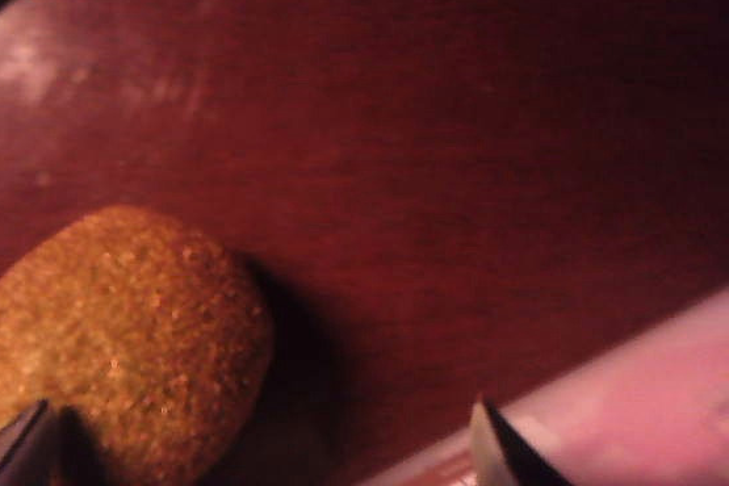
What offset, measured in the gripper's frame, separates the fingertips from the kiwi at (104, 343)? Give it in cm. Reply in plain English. 3.0 centimetres left, 0.0 centimetres up and 1.4 centimetres forward to get there.
